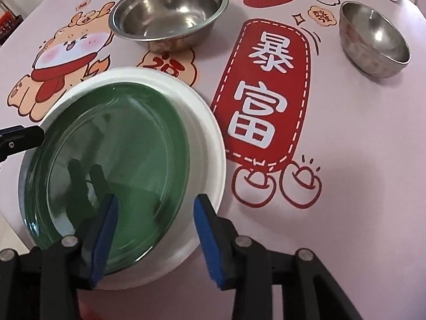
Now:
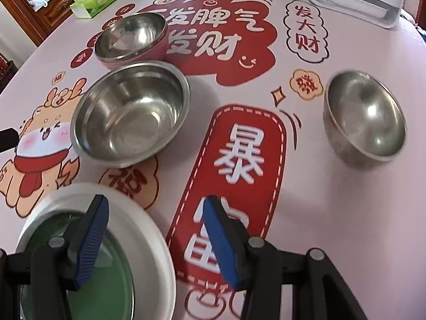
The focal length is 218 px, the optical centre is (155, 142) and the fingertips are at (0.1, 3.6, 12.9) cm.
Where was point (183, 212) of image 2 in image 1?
[223, 91]
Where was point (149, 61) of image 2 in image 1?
out of view
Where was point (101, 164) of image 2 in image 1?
[143, 45]
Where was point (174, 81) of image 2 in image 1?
out of view
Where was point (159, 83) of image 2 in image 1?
out of view
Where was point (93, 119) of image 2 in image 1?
[134, 13]
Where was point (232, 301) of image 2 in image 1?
[282, 182]
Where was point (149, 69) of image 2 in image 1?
out of view
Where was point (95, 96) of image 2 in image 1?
out of view
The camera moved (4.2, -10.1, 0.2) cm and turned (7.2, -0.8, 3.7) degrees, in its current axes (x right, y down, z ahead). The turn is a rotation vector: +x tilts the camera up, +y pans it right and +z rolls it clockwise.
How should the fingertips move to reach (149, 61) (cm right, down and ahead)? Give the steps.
Match in image 1: out of view, so can't triangulate
Depth by eye ≈ 27.3 cm
Right of the camera ≈ -0.8 cm
Down from the camera ≈ -10.7 cm
Offset = (right, down, depth) − fingertips = (-0.8, -10.7, 27.3) − (0.1, 3.6, 12.9) = (-0.9, -14.3, 14.4) cm
Between the fingers? no
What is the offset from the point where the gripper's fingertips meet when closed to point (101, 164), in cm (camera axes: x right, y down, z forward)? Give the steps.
Match in image 1: (143, 45)
Lens distortion: too large to triangulate
Depth by eye ≈ 21.8 cm
Right of the camera = (x − centre x) × depth / focal length = (101 − 155) × 21.8 / 218 = -5.4 cm
Down from the camera = (y − centre y) × depth / focal length = (164 − 142) × 21.8 / 218 = 2.2 cm
Offset = (right, down, depth) − fingertips = (-5.4, 2.2, 21.8) − (0.1, 3.6, 12.9) = (-5.5, -1.4, 8.9) cm
Between the fingers? no
